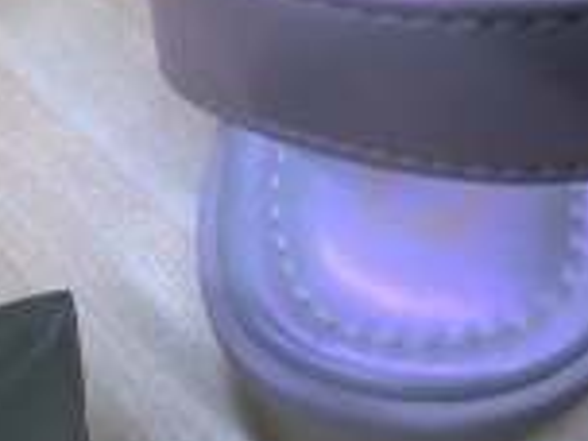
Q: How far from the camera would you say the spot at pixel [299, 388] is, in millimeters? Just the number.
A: 90
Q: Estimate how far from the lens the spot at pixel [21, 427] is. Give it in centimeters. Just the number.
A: 7.5
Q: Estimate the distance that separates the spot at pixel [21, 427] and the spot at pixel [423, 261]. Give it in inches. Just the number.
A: 1.9
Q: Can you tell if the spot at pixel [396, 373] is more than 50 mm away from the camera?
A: Yes.
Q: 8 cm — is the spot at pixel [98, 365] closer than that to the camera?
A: No.
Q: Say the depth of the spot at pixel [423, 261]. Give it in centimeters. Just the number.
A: 9.8
